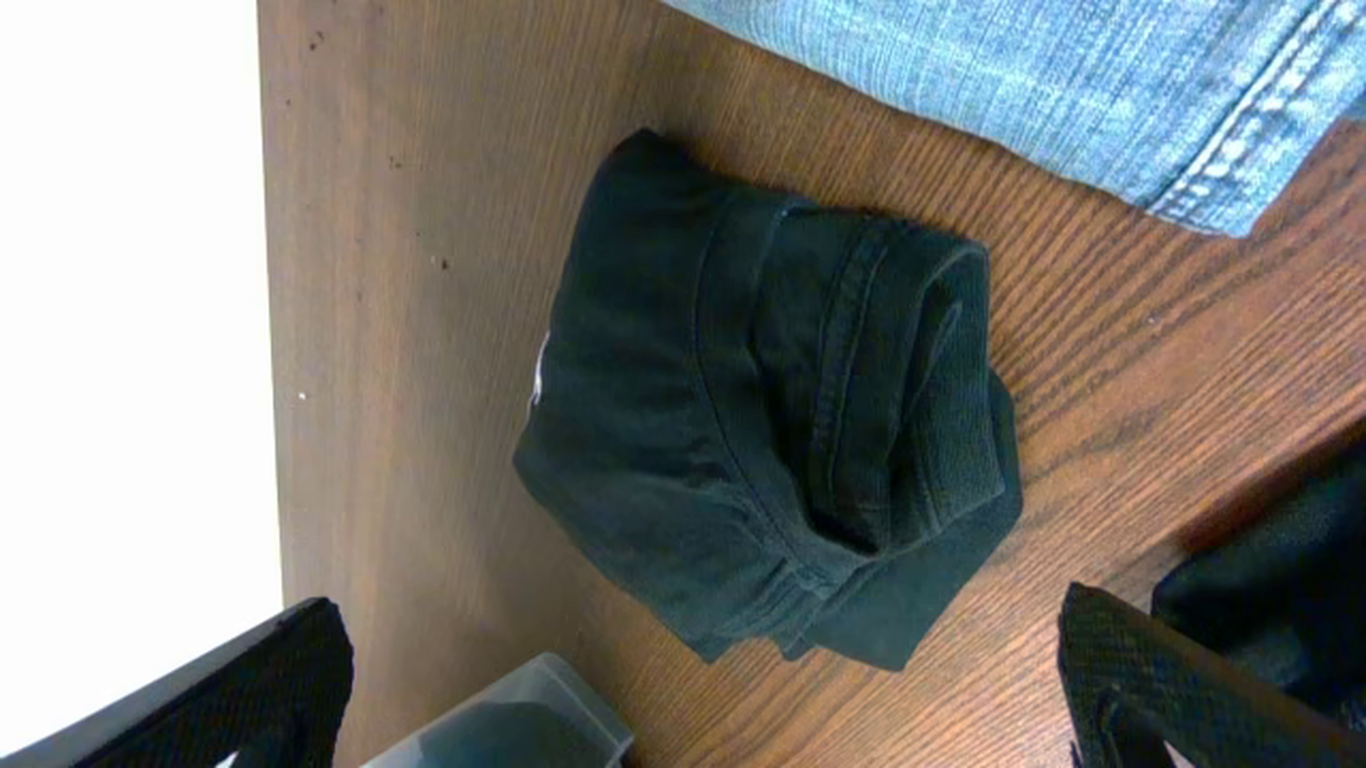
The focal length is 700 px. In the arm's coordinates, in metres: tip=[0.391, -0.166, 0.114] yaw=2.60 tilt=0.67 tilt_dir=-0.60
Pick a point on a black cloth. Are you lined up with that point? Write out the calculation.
Black cloth: pixel (1260, 598)
Spot straight below the gripper: (938, 401)
Offset right in the picture ≈ 0.071 m
Offset up in the picture ≈ -0.031 m
Picture right, in the arm's axes = (cos(yaw), sin(yaw)) = (cos(2.60), sin(2.60)) = (-0.857, 0.516)
Picture up, in the arm's axes = (-sin(yaw), cos(yaw)) = (-0.516, -0.857)
Move = offset right · picture right + offset up · picture up = 0.071 · (-0.857, 0.516) + (-0.031) · (-0.516, -0.857) = (-0.045, 0.063) m
Goal = tip + move = (0.391, -0.166) + (-0.045, 0.063) = (0.346, -0.103) m
Length of the move = √((-0.045)² + 0.063²) = 0.077 m
Lined up (within 0.02 m)? 0.077 ≥ 0.02, so no
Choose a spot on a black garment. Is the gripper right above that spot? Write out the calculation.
Black garment: pixel (765, 451)
Spot straight below the gripper: (938, 401)
Offset right in the picture ≈ -0.039 m
Offset up in the picture ≈ -0.021 m
Picture right, in the arm's axes = (cos(yaw), sin(yaw)) = (cos(2.60), sin(2.60)) = (-0.857, 0.516)
Picture up, in the arm's axes = (-sin(yaw), cos(yaw)) = (-0.516, -0.857)
Move = offset right · picture right + offset up · picture up = -0.039 · (-0.857, 0.516) + (-0.021) · (-0.516, -0.857) = (0.044, -0.002) m
Goal = tip + move = (0.391, -0.166) + (0.044, -0.002) = (0.435, -0.168) m
Length of the move = √(0.044² + (-0.002)²) = 0.044 m
Lined up (within 0.02 m)? 0.044 ≥ 0.02, so no
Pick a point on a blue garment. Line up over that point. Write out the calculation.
Blue garment: pixel (1168, 99)
Spot straight below the gripper: (938, 401)
Offset right in the picture ≈ 0.034 m
Offset up in the picture ≈ 0.068 m
Picture right, in the arm's axes = (cos(yaw), sin(yaw)) = (cos(2.60), sin(2.60)) = (-0.857, 0.516)
Picture up, in the arm's axes = (-sin(yaw), cos(yaw)) = (-0.516, -0.857)
Move = offset right · picture right + offset up · picture up = 0.034 · (-0.857, 0.516) + 0.068 · (-0.516, -0.857) = (-0.064, -0.041) m
Goal = tip + move = (0.391, -0.166) + (-0.064, -0.041) = (0.327, -0.207) m
Length of the move = √((-0.064)² + (-0.041)²) = 0.076 m
Lined up to begin with (within 0.02 m)? 0.076 ≥ 0.02, so no
